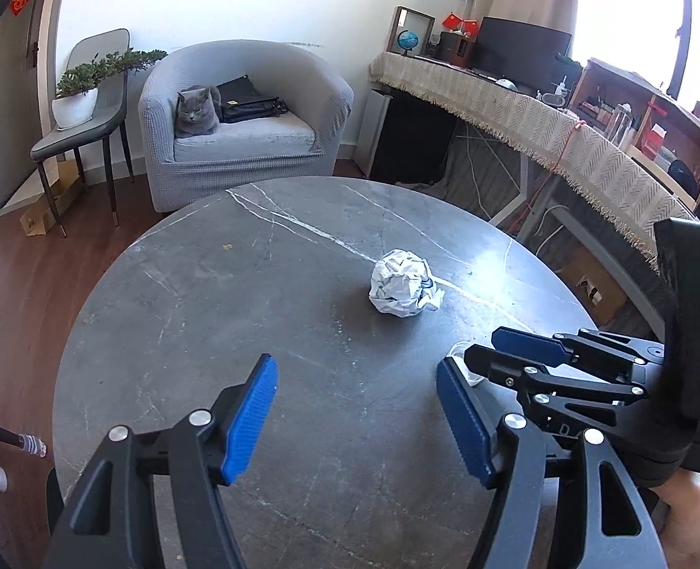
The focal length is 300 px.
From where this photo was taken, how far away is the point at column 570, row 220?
Around 0.850 meters.
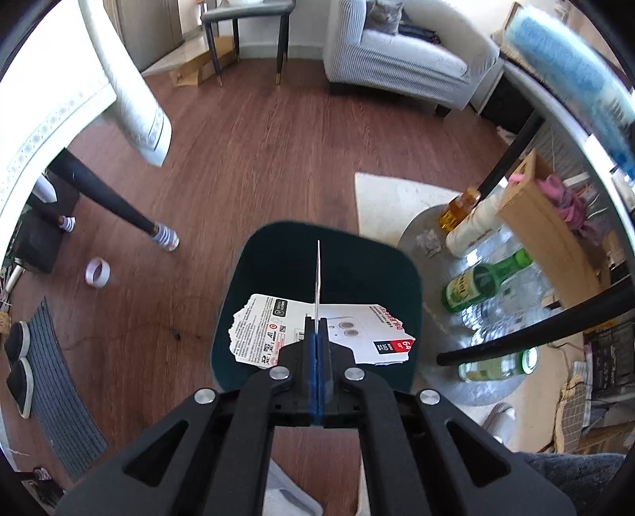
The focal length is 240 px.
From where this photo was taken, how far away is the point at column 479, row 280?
Around 0.335 meters.
